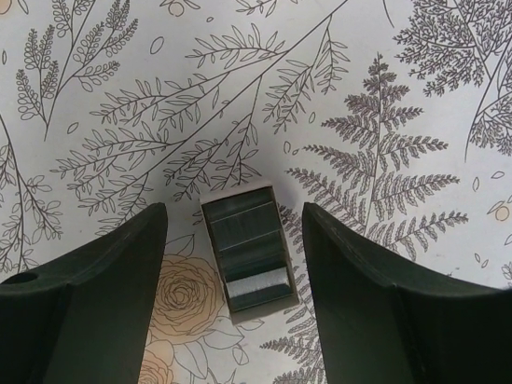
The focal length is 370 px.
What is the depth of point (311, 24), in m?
0.155
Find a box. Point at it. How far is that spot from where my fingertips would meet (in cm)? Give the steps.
Where the fingertips would meet: pixel (233, 211), depth ≈ 14.9 cm
Box: pixel (242, 216), depth ≈ 14.8 cm
Forward = object depth − fingertip depth = 14.8 − 14.9 = -0.1 cm
Right of the fingertips ≈ 0.3 cm
Down from the fingertips ≈ 0.2 cm
Distance = √(forward² + right² + down²) = √((-0.1)² + 0.3² + 0.2²) = 0.4 cm
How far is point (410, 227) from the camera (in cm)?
17.1
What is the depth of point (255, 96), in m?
0.155
